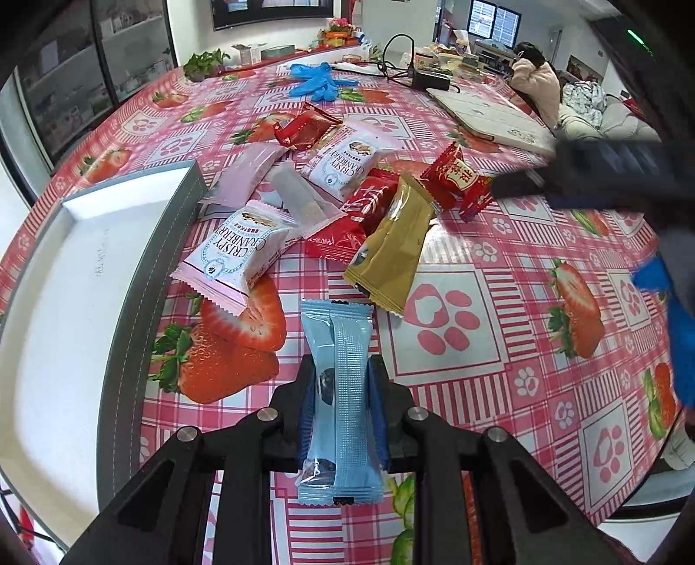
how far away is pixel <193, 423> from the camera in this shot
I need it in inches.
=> 4.3 in
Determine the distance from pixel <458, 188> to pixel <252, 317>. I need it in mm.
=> 162 mm
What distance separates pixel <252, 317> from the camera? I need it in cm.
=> 14.0 cm
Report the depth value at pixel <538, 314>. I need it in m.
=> 0.145 m
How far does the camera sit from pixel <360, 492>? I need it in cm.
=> 8.3 cm
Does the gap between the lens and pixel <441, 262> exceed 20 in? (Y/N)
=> N
